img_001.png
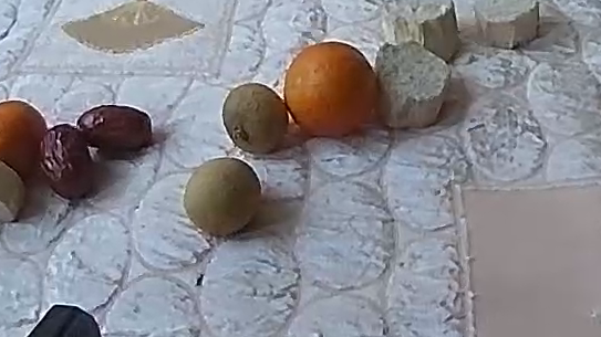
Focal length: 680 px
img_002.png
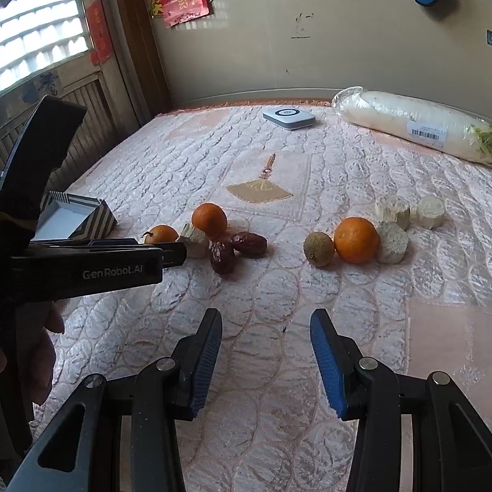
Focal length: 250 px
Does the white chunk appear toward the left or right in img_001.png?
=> Right.
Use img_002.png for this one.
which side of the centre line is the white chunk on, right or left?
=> Right.
